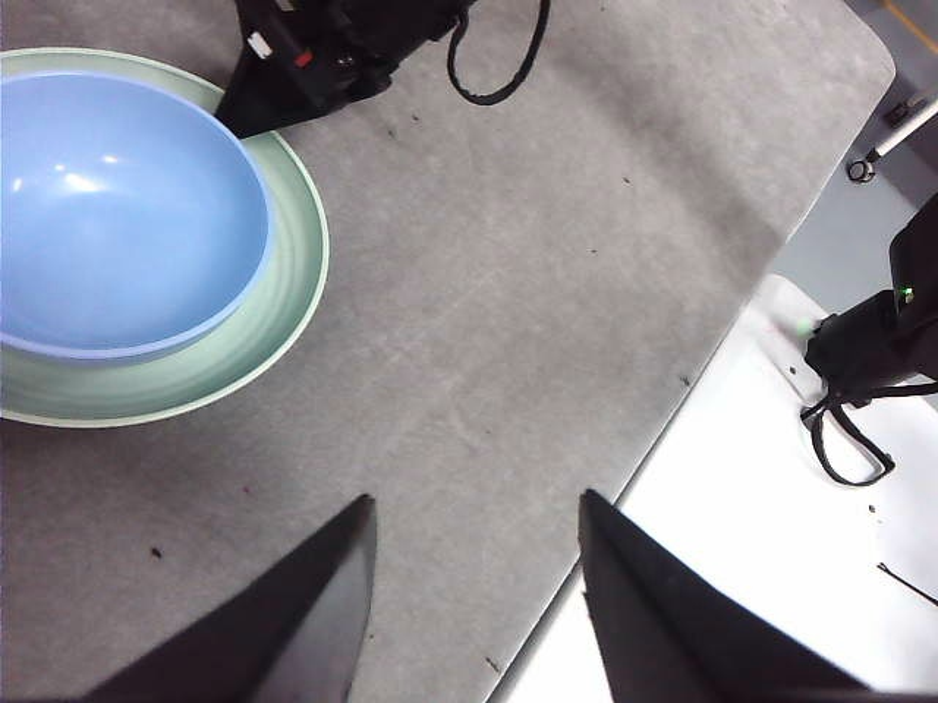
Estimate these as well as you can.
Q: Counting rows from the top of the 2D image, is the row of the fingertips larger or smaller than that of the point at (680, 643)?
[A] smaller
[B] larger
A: [A]
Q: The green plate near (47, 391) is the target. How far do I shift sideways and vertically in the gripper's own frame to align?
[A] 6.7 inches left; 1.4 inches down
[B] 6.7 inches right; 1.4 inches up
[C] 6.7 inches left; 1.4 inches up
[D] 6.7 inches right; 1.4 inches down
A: [A]
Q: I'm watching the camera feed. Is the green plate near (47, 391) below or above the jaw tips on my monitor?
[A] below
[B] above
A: [B]
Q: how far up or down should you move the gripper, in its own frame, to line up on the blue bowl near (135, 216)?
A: 0.8 inches up.
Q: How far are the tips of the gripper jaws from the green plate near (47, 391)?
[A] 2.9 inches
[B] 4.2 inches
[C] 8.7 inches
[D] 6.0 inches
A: [C]
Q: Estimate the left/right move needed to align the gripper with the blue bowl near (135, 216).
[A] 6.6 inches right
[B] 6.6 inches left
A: [B]
